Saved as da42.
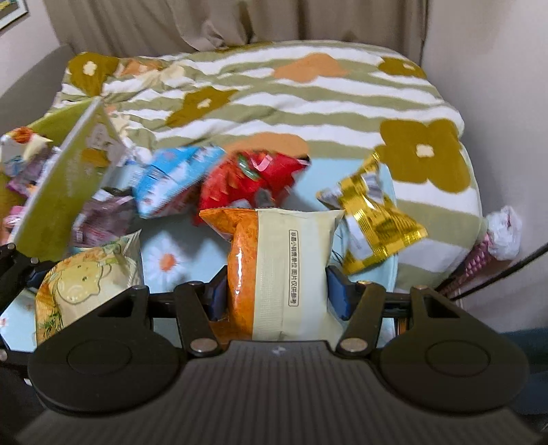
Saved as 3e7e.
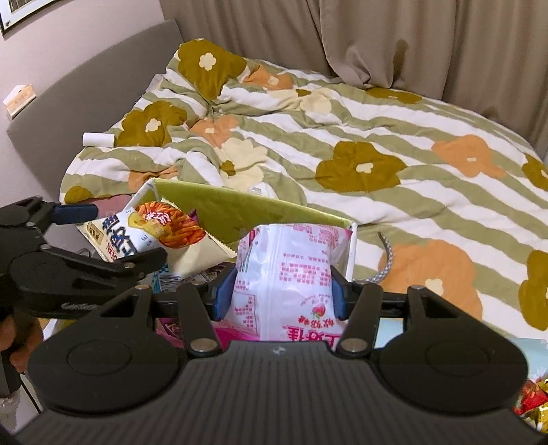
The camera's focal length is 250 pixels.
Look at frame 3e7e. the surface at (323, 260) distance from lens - 124 millimeters
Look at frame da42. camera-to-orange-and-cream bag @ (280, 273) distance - 119 millimeters
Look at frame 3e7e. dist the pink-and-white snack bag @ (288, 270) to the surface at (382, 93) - 1041 millimeters
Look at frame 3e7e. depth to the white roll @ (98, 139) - 728 millimeters
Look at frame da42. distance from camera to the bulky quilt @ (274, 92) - 726 millimeters
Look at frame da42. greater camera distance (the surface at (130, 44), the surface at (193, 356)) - The surface at (130, 44)
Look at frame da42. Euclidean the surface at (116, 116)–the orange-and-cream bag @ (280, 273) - 1022 millimeters
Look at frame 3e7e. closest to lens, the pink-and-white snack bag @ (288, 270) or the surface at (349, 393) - The surface at (349, 393)
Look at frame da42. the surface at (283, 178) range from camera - 233 millimeters
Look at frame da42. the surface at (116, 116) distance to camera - 804 millimeters
